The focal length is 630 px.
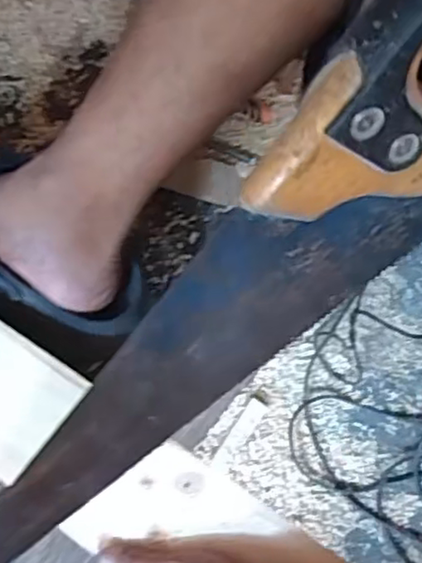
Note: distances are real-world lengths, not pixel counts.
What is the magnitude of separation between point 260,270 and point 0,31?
1.852 feet

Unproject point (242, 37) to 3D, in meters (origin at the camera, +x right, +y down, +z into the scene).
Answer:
(0.017, -0.139, 0.384)

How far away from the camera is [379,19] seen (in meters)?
0.229

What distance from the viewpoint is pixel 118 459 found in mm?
369

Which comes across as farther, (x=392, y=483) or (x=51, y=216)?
(x=392, y=483)

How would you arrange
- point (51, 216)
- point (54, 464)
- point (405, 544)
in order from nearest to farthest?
point (54, 464), point (51, 216), point (405, 544)

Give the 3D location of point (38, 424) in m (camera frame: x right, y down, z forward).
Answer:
(-0.124, 0.104, 0.441)

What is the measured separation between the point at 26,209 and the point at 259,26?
19.7cm

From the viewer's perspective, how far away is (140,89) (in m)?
0.410

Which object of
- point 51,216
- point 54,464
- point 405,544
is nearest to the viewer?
point 54,464

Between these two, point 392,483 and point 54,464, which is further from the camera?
point 392,483

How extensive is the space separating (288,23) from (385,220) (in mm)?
146

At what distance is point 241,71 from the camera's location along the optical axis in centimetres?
40.0

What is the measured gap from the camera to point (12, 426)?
17.64 inches

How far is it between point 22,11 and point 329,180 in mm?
593

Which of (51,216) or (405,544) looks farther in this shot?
(405,544)

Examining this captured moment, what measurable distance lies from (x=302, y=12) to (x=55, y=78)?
383mm

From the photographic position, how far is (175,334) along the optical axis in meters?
0.311

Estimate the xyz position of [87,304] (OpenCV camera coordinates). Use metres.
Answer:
(-0.094, 0.019, 0.477)

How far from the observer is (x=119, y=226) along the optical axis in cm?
45.4

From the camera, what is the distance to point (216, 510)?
0.401 meters

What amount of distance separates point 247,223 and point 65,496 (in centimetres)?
21.3

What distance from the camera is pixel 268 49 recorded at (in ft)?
1.290
